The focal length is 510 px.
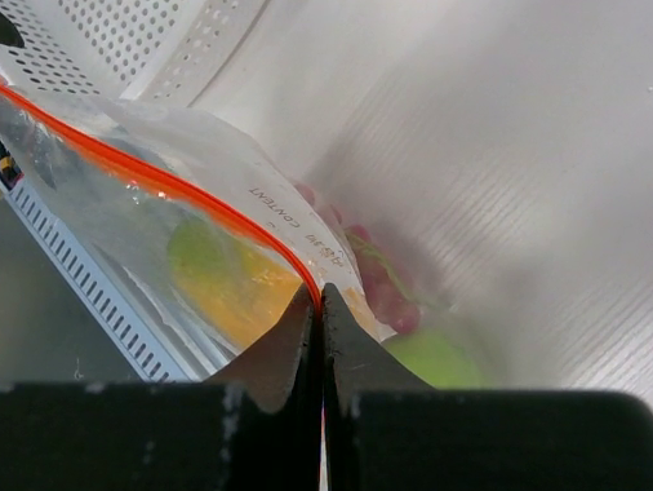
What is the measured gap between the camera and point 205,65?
0.369 meters

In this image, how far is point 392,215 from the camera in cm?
34.0

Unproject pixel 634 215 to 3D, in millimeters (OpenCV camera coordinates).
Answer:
(173, -17, 283)

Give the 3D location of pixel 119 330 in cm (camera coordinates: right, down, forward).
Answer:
(-18.3, 7.5, 44.2)

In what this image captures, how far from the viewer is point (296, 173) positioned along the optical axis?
369 mm

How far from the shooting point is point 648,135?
0.917 feet

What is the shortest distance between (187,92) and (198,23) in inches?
2.87

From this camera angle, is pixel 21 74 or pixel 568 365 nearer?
pixel 568 365

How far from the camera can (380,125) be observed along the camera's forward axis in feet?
1.124

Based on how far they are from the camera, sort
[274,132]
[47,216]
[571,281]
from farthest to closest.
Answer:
1. [47,216]
2. [274,132]
3. [571,281]

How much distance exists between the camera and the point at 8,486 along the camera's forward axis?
3.2 cm

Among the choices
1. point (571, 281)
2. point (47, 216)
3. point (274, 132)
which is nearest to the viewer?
point (571, 281)

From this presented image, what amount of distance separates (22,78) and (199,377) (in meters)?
0.271

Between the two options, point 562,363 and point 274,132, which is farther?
point 274,132

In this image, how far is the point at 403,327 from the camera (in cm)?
32.6

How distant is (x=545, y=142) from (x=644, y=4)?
0.088 metres

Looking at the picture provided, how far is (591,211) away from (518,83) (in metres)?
0.088

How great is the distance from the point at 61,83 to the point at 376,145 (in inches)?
10.51

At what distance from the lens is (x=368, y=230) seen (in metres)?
0.347

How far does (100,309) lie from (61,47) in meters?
0.240

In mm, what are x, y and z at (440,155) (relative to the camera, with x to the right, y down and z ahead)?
(73, -58, 326)

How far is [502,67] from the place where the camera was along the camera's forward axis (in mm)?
310

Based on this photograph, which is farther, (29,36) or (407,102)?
(29,36)
